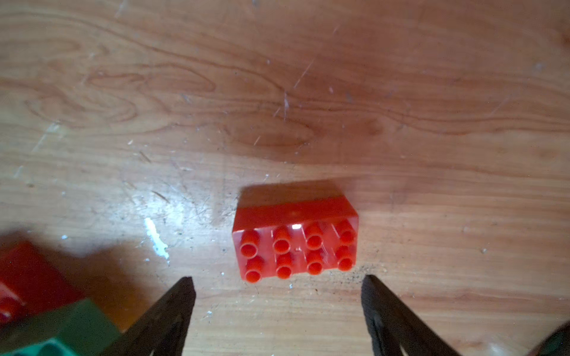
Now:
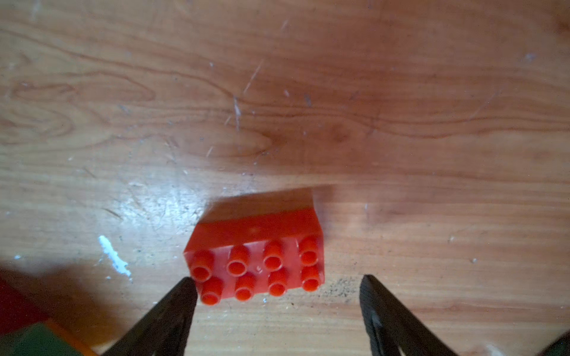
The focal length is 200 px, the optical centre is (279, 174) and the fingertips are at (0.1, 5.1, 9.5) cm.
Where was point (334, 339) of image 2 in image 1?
[351, 327]
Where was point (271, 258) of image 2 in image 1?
[313, 237]
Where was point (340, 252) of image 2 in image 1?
[364, 239]
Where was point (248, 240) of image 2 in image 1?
[290, 221]
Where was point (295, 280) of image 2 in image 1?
[331, 260]
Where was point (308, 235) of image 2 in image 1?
[346, 217]
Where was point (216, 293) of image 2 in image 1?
[259, 271]
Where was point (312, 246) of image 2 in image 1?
[350, 227]
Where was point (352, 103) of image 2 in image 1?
[387, 100]
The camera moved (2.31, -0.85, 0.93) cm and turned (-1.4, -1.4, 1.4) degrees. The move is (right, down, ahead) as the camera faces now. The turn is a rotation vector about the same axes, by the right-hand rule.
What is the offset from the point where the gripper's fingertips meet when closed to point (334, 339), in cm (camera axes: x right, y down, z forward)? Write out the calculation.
Match in image 1: (351, 327)
Lens distortion: small
Without the rotation = (351, 327) rotated by (1.4, 1.4, -1.4) degrees = (359, 319)
Disparity in x = 359 - 334 = 25 px
Pixels from centre = 359 - 279 = 80 px
Depth = (focal length * move right - pixels from centre * move ahead) / disparity = (200 * 2.31 - 80 * 0.93) / 25 = (462 - 74.4) / 25 = 387.6 / 25 = 15.5 cm
Right of the camera: about 4.3 cm
Down from the camera: about 12.0 cm
Offset = (right, down, depth) - fingertips = (4.3, 12.0, 15.5) - (0.1, 5.1, 9.5) = (4.2, 6.9, 6.0) cm
If I closed now, would that point be between the fingertips? no
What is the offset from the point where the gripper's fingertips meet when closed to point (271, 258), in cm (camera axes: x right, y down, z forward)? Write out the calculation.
Match in image 1: (313, 237)
Lens distortion: small
Without the rotation = (313, 237) rotated by (1.4, 1.4, -1.4) degrees = (319, 231)
Disparity in x = 319 - 271 = 48 px
Pixels from centre = 319 - 279 = 40 px
Depth = (focal length * move right - pixels from centre * move ahead) / disparity = (200 * 2.31 - 40 * 0.93) / 48 = (462 - 37.2) / 48 = 424.8 / 48 = 8.8 cm
Right of the camera: about -0.4 cm
Down from the camera: about 3.5 cm
Offset = (right, down, depth) - fingertips = (-0.4, 3.5, 8.8) - (0.1, 5.1, 9.5) = (-0.5, -1.6, -0.7) cm
If I closed now, would that point be between the fingertips? maybe
